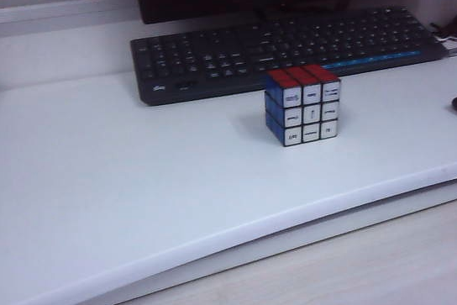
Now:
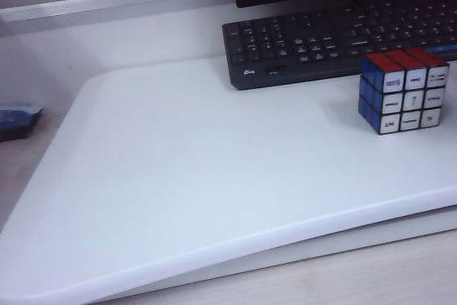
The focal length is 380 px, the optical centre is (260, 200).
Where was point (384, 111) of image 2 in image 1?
[286, 124]
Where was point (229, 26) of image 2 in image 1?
[137, 42]
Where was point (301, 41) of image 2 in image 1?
[210, 57]
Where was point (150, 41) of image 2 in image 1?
[53, 57]
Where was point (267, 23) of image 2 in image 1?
[176, 40]
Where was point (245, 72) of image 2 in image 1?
[155, 88]
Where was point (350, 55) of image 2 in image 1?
[258, 71]
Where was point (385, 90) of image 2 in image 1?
[285, 105]
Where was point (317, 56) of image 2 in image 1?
[227, 72]
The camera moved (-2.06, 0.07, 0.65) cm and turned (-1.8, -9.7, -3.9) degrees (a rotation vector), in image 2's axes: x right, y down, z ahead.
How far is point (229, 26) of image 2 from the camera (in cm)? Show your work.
Same point in image 1: (137, 42)
Lens distortion: small
Without the rotation = (137, 42) rotated by (1.8, 9.7, 3.9) degrees = (215, 28)
Parallax in x = 215 - 229 = -14 px
Pixels from centre = 215 - 260 = -45 px
Depth = (focal length × move right - pixels from centre × move ahead) / parallax = (380 × (-2.06) - (-45) × 0.65) / (-14) = (-782.8 - (-29.25)) / (-14) = -753.55 / (-14) = 53.8 cm
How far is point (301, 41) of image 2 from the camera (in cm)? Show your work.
Same point in image 1: (210, 57)
Lens distortion: small
Without the rotation = (210, 57) rotated by (1.8, 9.7, 3.9) degrees = (285, 43)
Parallax in x = 285 - 301 = -16 px
Pixels from centre = 285 - 260 = 25 px
Depth = (focal length × move right - pixels from centre × move ahead) / parallax = (380 × (-2.06) - 25 × 0.65) / (-16) = (-782.8 - 16.25) / (-16) = -799.05 / (-16) = 49.9 cm
